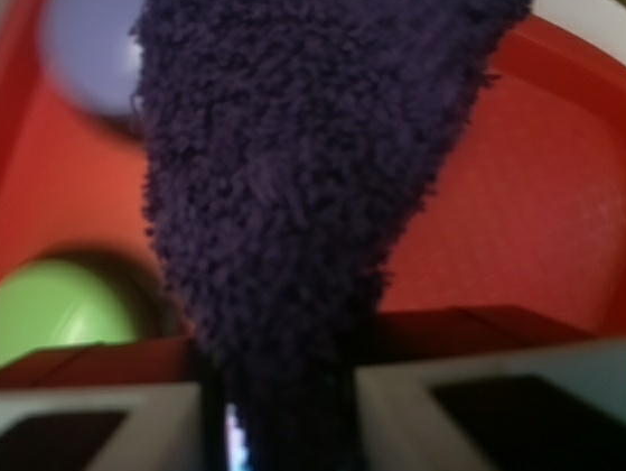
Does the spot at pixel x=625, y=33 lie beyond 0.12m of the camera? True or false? True.
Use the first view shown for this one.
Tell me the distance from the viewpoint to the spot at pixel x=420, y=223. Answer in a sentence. The depth is 0.161m.
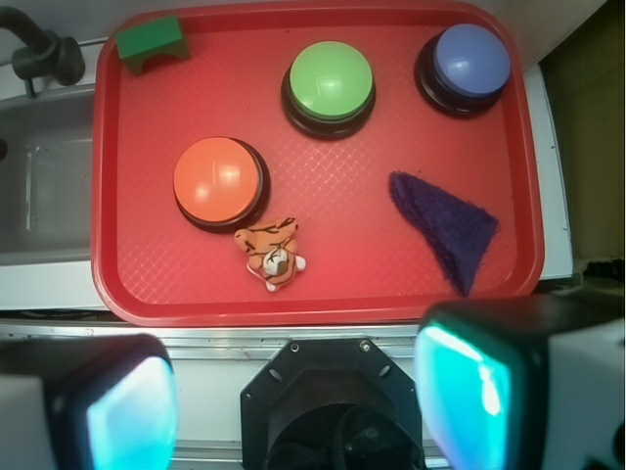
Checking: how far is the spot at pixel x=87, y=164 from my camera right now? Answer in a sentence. It's about 0.317m away.
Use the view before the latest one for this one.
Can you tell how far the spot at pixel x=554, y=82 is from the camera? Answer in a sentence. That's 0.155m.
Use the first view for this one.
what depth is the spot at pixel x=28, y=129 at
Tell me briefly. 0.165m from the camera.
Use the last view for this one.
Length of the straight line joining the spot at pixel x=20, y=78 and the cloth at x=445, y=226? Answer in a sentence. I'd say 0.474m.
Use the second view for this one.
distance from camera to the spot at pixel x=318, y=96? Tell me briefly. Roughly 0.283m from the viewpoint.
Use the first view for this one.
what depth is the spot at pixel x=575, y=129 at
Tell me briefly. Close to 0.159m.
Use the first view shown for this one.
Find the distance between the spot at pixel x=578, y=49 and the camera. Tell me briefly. 0.144m, roughly.
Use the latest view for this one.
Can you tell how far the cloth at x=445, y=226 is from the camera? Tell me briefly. 0.292m or so.
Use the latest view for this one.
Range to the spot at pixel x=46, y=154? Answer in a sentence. The spot at pixel x=46, y=154 sits about 0.317m away.
